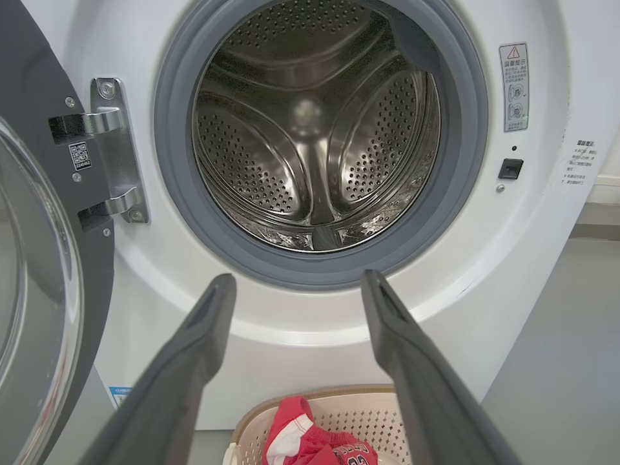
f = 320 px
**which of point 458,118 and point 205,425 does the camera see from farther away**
point 205,425

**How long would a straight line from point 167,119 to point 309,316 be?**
~27.6 cm

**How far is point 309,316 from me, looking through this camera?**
~40.6 cm

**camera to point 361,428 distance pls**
~48.0 cm

